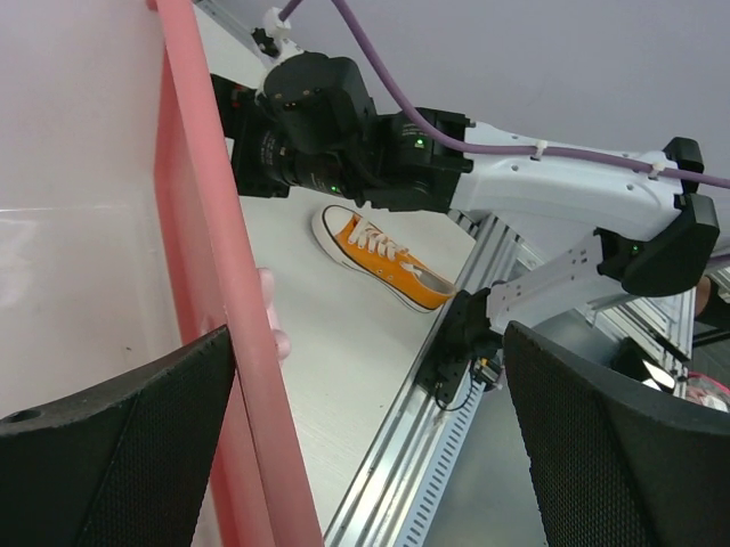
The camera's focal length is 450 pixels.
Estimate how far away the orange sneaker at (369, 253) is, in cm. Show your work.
Real span ≈ 24.3 cm
Opposite edges: (316, 214), (440, 305)
Span in pixels = √((440 - 316)² + (305 - 214)²) = 154 px
Depth = focal length × real span / span in pixels = 450 × 24.3 / 154 = 71.0 cm
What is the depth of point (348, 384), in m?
0.645
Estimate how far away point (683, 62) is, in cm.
59.0
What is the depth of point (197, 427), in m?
0.120
